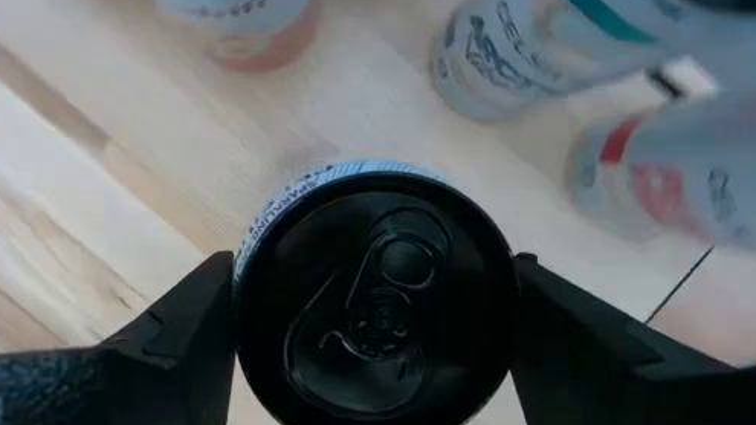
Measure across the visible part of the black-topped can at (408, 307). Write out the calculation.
Physical size ≈ 5.3 cm
Edge pixels: (235, 307), (515, 307)
Apparent size = 515 - 235 = 280 px
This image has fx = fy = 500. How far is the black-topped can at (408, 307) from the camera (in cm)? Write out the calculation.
Distance = focal length × physical size / apparent size = 500 × 5.3 / 280 = 9.5 cm
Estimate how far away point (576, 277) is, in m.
0.244
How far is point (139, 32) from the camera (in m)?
0.246
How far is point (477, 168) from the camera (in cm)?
24.3
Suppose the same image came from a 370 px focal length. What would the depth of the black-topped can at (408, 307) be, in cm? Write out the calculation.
Distance = focal length × physical size / apparent size = 370 × 5.3 / 280 = 7.0 cm
